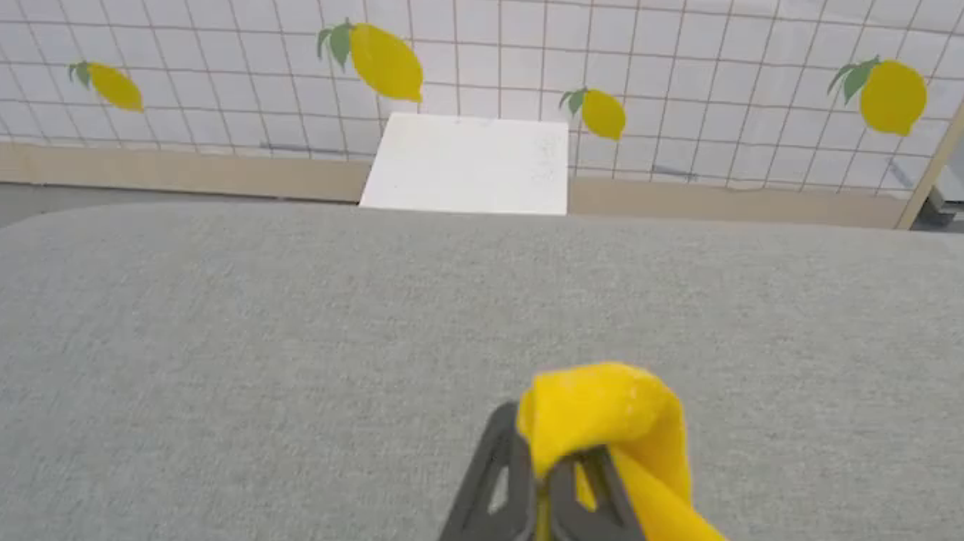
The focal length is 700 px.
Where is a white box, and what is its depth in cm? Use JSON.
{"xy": [469, 164], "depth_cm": 78.2}
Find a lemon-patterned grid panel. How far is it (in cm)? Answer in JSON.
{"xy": [463, 14], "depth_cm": 74.9}
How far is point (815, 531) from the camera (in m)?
0.245
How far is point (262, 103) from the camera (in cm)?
83.8
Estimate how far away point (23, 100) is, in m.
0.847
